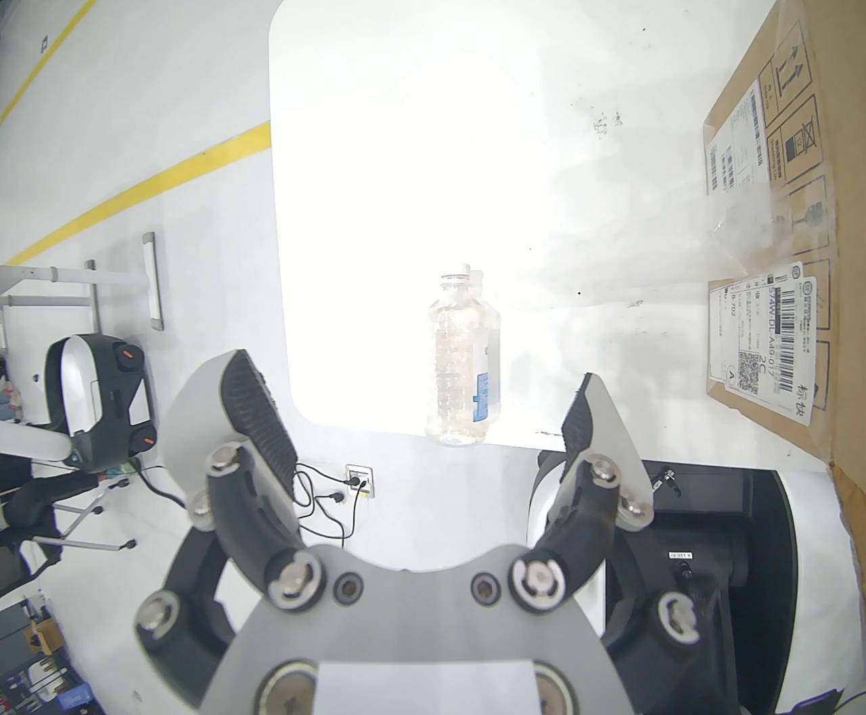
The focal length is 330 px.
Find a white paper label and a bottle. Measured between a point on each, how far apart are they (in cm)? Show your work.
White paper label: pixel (765, 343), depth: about 17.3 cm
Bottle: pixel (461, 323), depth: about 31.3 cm
Offset across the image: about 16.1 cm
Depth offset = 31.3 - 17.3 = 14.0 cm
Straight-line distance = sqrt(offset across the image^2 + depth offset^2) = sqrt(16.1^2 + 14.0^2) = 21.3 cm
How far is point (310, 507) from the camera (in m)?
1.261
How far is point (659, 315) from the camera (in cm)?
28.7
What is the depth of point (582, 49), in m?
0.294
